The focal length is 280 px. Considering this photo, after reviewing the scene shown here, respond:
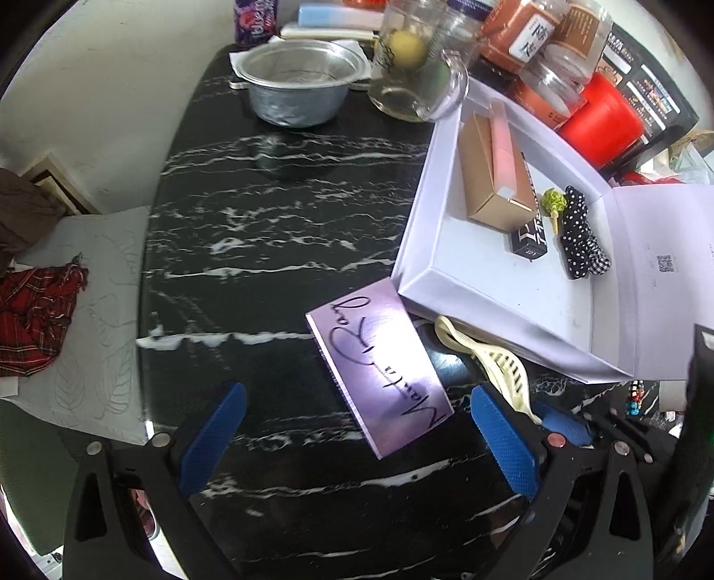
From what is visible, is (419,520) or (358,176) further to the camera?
(358,176)

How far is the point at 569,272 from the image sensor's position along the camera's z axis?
20.9 cm

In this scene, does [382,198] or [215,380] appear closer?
[215,380]

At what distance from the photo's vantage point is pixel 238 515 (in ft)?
0.387

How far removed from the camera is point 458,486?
14.7 cm

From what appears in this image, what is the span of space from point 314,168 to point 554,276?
0.738 feet

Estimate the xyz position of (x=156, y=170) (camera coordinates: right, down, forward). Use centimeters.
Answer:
(-43.0, -28.3, 42.3)

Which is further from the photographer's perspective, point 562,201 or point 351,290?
point 562,201

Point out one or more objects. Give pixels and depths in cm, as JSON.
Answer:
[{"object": "black marble table", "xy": [267, 214], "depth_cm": 16.7}]

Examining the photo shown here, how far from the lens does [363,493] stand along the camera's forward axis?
0.137m

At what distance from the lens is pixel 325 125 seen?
0.641 feet

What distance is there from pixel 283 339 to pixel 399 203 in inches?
4.86

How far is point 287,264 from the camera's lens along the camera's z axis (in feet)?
0.529

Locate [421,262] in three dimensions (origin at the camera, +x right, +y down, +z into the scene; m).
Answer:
(0.031, -0.019, 0.126)

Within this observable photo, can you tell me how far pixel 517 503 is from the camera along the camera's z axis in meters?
0.150

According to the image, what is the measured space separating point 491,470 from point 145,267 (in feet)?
0.921

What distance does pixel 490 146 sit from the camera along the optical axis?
0.558ft

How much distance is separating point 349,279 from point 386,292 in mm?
28
